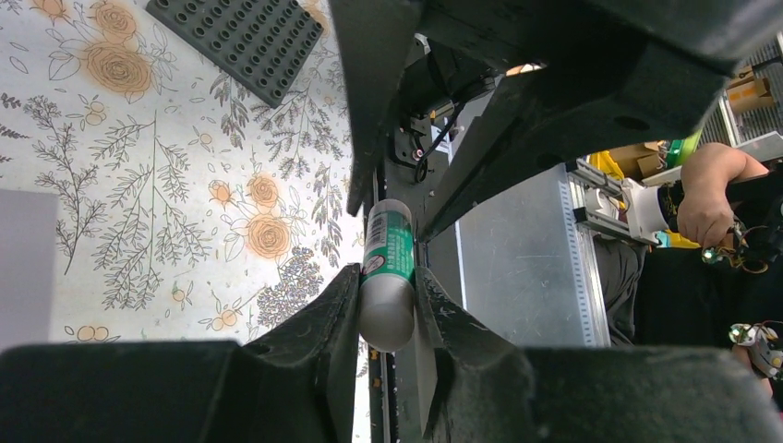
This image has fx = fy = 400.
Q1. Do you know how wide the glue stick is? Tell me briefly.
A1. To grasp the glue stick, the gripper must open about 0.7in.

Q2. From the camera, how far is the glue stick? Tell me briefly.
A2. The camera is separated from the glue stick by 5.6in.

